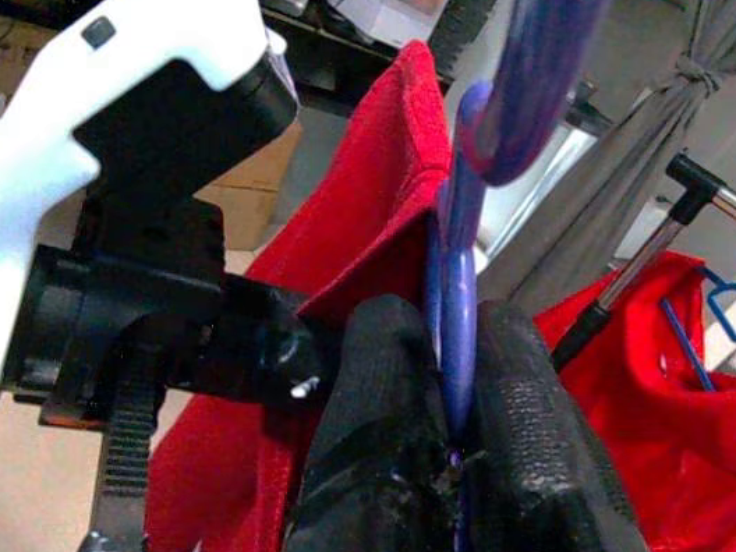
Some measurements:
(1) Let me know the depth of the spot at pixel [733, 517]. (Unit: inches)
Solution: Its depth is about 16.5 in.
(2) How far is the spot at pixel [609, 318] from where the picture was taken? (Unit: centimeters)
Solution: About 59.1 cm from the camera.
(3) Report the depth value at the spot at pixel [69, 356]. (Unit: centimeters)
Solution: Somewhere near 13.1 cm.
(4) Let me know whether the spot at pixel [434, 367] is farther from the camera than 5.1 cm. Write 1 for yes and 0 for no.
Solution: 1
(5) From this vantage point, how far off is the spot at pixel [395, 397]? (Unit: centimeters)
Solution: Around 6.5 cm.
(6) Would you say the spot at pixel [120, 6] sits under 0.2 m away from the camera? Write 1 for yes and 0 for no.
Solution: 1
